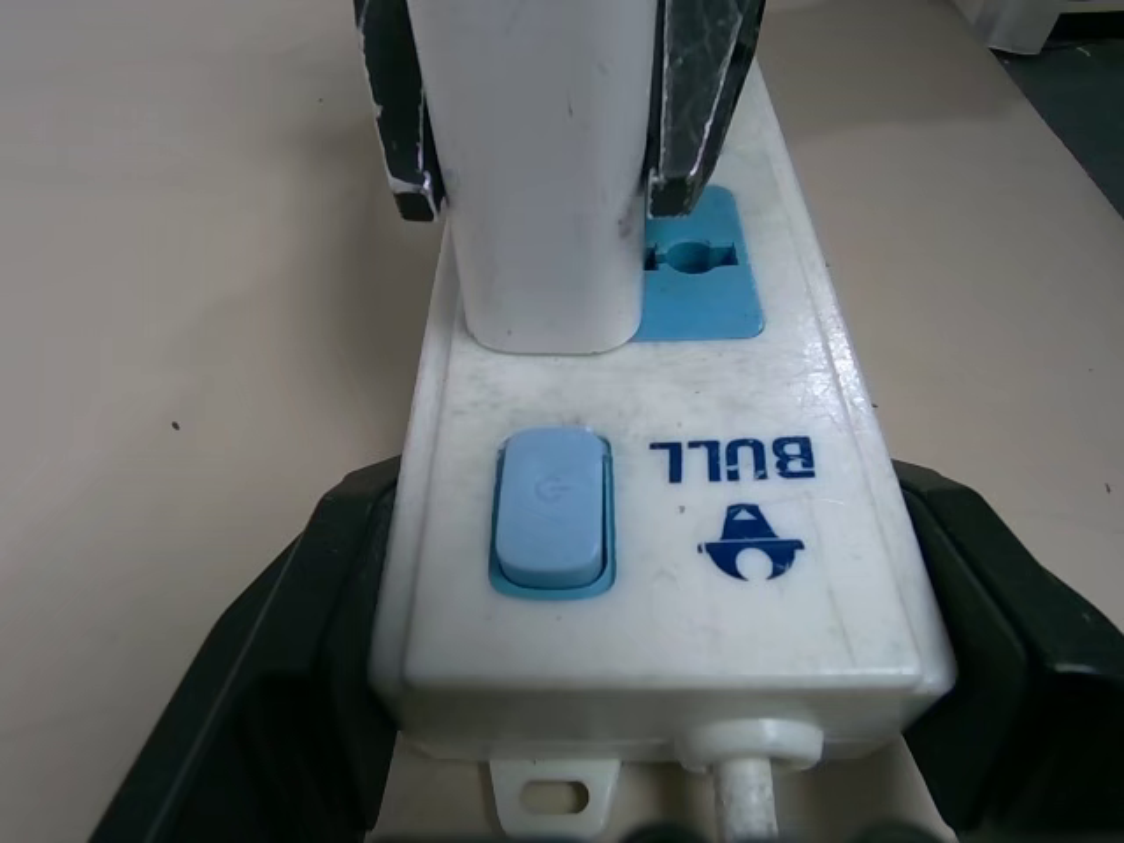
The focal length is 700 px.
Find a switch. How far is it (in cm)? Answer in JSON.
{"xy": [552, 515], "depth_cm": 7.2}
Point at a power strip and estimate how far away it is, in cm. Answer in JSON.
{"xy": [654, 525], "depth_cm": 7.4}
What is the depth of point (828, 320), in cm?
9.4
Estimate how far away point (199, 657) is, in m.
0.062
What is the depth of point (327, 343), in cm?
13.1
